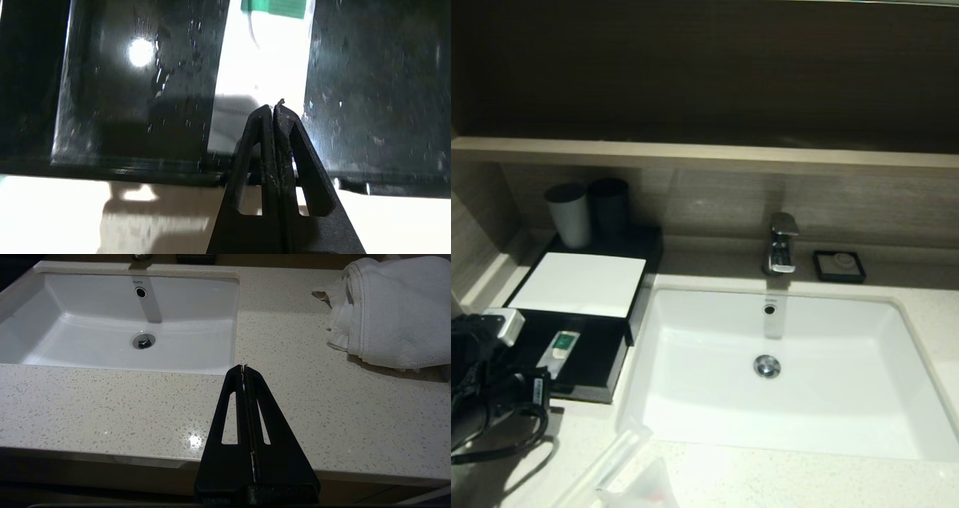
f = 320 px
### what depth is the black box near (141, 168) at
I need it in centimeters. Leave out the unit.
15.0

### Depth estimate for the packet near (270, 44), please. I need it in centimeters. Leave out the unit.
14.6

### So how far away from us is the surface at (277, 16) in this picture, in centimeters? Leave out the unit.
14.7

### Range to the surface at (134, 9), in centimeters? Leave out the unit.
15.5

### How far away from the viewer does the surface at (89, 80) sit, in centimeters? Leave out the unit.
15.2

